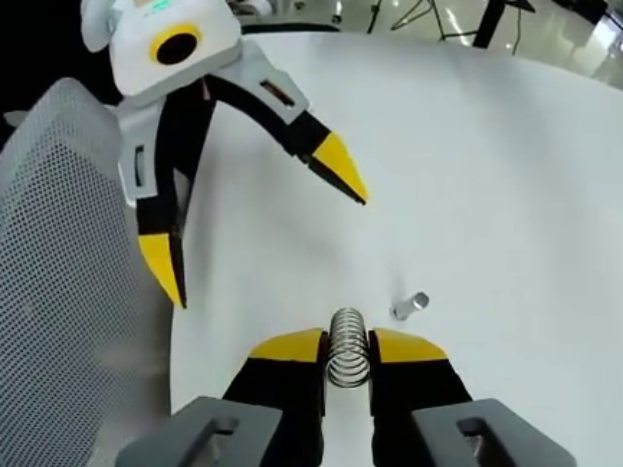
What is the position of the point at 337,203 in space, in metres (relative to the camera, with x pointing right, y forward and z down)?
(0.024, 0.284, -0.028)

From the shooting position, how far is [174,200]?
0.578 ft

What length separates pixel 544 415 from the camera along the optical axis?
18.9cm

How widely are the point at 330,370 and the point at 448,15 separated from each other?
2670mm

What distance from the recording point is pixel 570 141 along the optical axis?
0.315 meters

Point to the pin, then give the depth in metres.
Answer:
(410, 306), 0.193 metres

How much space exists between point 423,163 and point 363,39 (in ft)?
0.810

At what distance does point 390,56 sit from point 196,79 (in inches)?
12.95

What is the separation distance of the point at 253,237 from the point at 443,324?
183mm

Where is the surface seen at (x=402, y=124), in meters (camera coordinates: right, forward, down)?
(0.103, 0.322, -0.124)

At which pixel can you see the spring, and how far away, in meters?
[350, 362], 0.106 meters

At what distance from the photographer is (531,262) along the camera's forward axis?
25.2 centimetres

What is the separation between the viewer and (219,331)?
0.786 ft

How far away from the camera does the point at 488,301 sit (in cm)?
24.1

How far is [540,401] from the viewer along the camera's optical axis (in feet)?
0.642

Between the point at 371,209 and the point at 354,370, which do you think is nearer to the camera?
the point at 354,370

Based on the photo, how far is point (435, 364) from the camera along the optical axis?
0.079 meters

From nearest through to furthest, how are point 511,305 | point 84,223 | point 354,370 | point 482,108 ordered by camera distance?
1. point 354,370
2. point 84,223
3. point 511,305
4. point 482,108

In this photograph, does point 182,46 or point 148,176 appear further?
point 148,176
